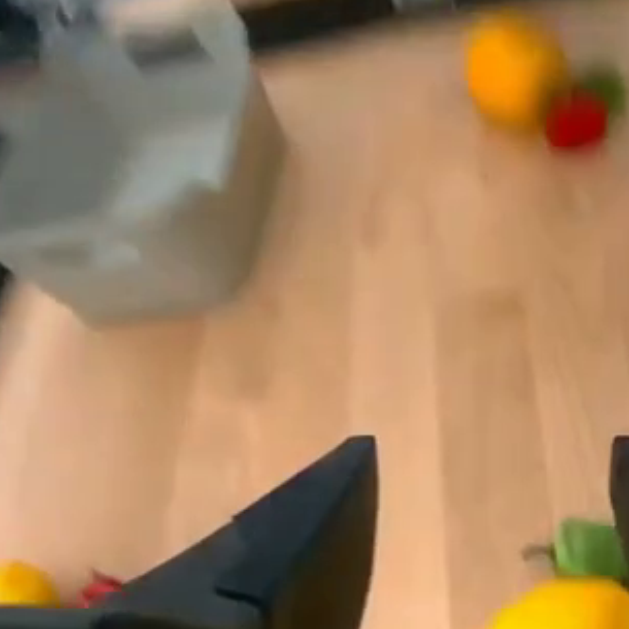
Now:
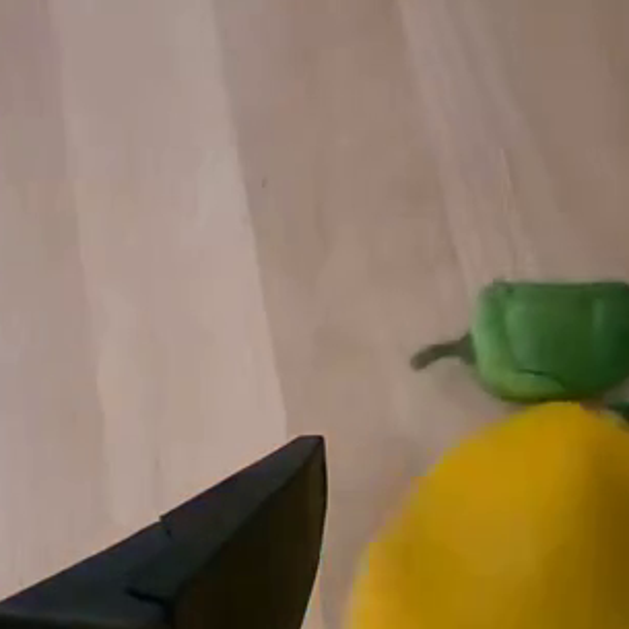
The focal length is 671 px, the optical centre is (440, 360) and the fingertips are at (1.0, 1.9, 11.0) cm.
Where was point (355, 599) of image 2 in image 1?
out of view
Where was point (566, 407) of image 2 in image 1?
[600, 582]
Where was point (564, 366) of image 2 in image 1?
[600, 564]
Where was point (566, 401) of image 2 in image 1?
[600, 579]
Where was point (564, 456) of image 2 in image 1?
[593, 601]
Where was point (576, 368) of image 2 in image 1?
[607, 564]
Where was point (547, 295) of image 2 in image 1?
[594, 527]
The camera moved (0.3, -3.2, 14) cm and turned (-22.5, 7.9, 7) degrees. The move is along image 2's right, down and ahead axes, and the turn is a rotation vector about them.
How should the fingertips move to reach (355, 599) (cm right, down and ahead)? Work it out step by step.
Same point in image 1: out of view, so can't triangulate
Depth by eye ~ 11.0 cm
Right of the camera = (x - centre x) * depth / focal length = (355 - 440) * 11.0 / 671 = -1.4 cm
Down from the camera = (y - centre y) * depth / focal length = (599 - 360) * 11.0 / 671 = 3.9 cm
Offset = (right, down, depth) - fingertips = (-1.4, 3.9, 11.0) - (1.0, 1.9, 11.0) = (-2.4, 2.0, 0.0) cm
Between the fingers? no
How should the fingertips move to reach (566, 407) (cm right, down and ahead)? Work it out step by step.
Same point in image 1: (600, 582)
Lens distortion: small
Corrected for the turn = (600, 582) rotated by (22.5, -7.9, -7) degrees = (508, 295)
Shift in y = 295 - 407 = -112 px
Pixels from centre = 295 - 360 = -65 px
Depth = (focal length * move down - pixels from centre * move ahead) / shift = (671 * (-3.2) - (-65) * 14) / (-112) = (-2147.2 - (-910)) / (-112) = -1237.2 / (-112) = 11.0 cm
Right of the camera = (x - centre x) * depth / focal length = (566 - 440) * 11.0 / 671 = 2.1 cm
Down from the camera = (y - centre y) * depth / focal length = (407 - 360) * 11.0 / 671 = 0.8 cm
Offset = (right, down, depth) - fingertips = (2.1, 0.8, 11.0) - (1.0, 1.9, 11.0) = (1.1, -1.1, 0.0) cm
Between the fingers? maybe
